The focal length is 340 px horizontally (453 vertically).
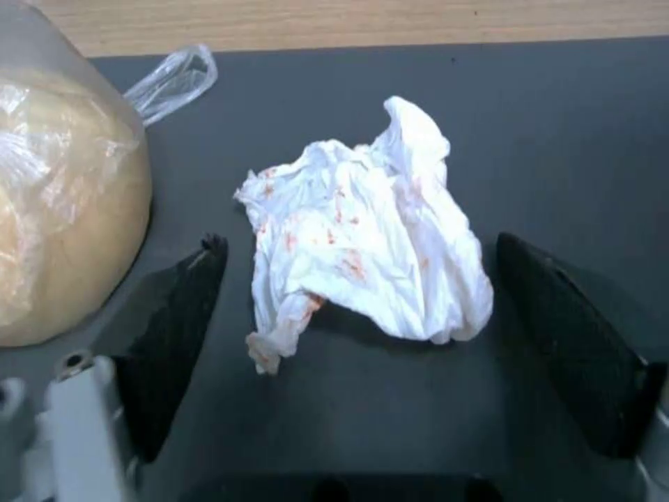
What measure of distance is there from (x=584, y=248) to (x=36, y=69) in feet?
0.587

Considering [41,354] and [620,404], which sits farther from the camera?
[41,354]

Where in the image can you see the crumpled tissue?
(369, 261)

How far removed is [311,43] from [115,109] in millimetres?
104

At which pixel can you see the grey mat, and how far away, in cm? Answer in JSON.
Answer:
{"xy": [557, 140], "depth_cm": 13.5}

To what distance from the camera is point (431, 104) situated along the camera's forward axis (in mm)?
151

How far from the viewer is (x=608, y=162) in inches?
5.09

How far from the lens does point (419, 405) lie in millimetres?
99

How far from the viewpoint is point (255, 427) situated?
99mm

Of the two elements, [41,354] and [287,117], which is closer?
[41,354]

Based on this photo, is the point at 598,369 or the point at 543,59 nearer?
the point at 598,369

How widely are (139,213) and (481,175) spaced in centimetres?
12.6

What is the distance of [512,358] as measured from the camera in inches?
4.06

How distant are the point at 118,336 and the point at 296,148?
9.1 centimetres

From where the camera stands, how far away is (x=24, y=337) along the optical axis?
103mm

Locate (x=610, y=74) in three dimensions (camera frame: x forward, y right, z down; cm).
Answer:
(15.3, 12.4, -6.1)

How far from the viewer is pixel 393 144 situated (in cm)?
10.9

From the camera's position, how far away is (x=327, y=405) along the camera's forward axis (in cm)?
10.0

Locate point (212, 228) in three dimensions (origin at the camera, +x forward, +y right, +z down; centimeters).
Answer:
(13.2, -4.8, -0.8)
